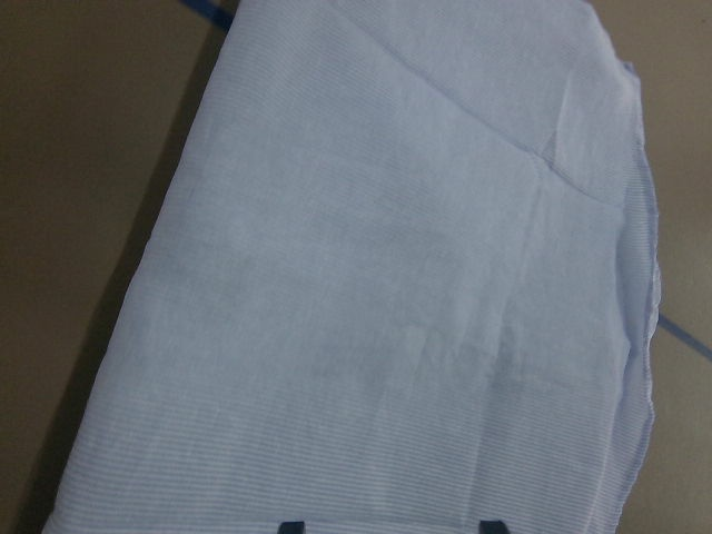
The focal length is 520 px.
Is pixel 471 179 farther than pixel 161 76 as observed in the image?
Yes

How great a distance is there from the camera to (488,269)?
0.331m

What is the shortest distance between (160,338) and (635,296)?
0.370 metres

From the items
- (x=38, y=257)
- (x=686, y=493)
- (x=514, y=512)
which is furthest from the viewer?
(x=686, y=493)

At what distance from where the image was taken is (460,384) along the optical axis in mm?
310

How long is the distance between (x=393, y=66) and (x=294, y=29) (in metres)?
0.063

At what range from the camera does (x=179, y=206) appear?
0.236 metres

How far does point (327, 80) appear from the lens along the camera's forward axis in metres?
0.278

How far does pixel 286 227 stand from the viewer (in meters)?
0.257

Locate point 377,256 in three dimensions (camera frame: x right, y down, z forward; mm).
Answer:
(12, -7, 283)

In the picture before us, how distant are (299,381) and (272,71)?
156 mm

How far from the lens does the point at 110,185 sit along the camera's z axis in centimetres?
22.9

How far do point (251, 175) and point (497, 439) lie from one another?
219 mm

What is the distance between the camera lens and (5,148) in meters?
0.210

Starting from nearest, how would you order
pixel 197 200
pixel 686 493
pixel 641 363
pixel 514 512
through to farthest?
pixel 197 200 < pixel 514 512 < pixel 641 363 < pixel 686 493

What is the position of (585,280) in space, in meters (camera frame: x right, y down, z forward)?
(0.173, 0.008, 0.390)

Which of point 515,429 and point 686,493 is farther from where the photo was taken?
point 686,493

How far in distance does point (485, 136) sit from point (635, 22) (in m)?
0.237

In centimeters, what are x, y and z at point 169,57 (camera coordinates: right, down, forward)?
(-8.9, -10.1, 24.5)

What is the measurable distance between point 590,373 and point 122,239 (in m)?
0.328

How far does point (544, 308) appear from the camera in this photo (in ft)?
1.179

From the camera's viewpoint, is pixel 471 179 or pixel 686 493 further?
pixel 686 493

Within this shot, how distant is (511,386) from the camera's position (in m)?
0.336
